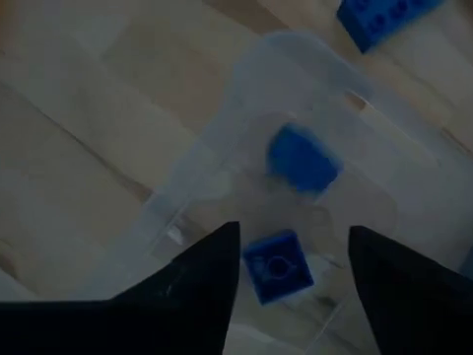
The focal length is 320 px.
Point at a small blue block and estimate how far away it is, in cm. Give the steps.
Location: (279, 271)
Edges: (266, 238), (288, 294)
Size in the image = √((288 - 266)² + (294 - 238)²) = 60 px
Actual size ≈ 3.3 cm
Distance = focal length · actual size / size in the image = 320 · 3.3 / 60 = 17.6 cm
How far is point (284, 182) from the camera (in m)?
0.205
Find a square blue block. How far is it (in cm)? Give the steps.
Location: (301, 162)
Edges: (274, 137), (327, 185)
Size in the image = √((327 - 274)² + (185 - 137)²) = 72 px
Actual size ≈ 4.1 cm
Distance = focal length · actual size / size in the image = 320 · 4.1 / 72 = 18.2 cm
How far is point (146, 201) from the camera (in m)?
0.201
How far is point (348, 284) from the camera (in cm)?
20.7
